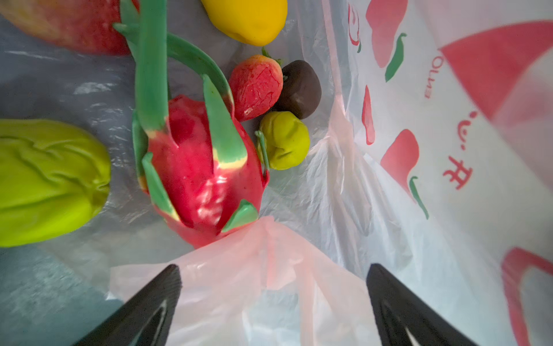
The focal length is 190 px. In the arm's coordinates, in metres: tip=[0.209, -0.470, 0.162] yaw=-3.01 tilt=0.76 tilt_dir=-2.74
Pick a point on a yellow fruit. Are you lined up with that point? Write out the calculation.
Yellow fruit: at (252, 20)
Where the gripper would land if lowered straight down: (224, 232)
Error right in the picture: about 0.060 m
Error up in the picture: about 0.141 m
Picture right, in the arm's axes = (cos(yaw), sin(yaw)) = (cos(-3.01), sin(-3.01)) = (-0.991, -0.131)
Picture up, in the arm's axes = (-sin(yaw), cos(yaw)) = (0.131, -0.991)
Move = error right * picture right + error up * picture up = 0.060 * (-0.991, -0.131) + 0.141 * (0.131, -0.991) = (-0.041, -0.148) m
Goal = tip + move = (0.209, -0.470) + (-0.041, -0.148) = (0.168, -0.618) m
Distance to move = sqrt((-0.041)^2 + (-0.148)^2) = 0.154 m
Lined up (within 0.02 m)? 0.154 >= 0.02, so no
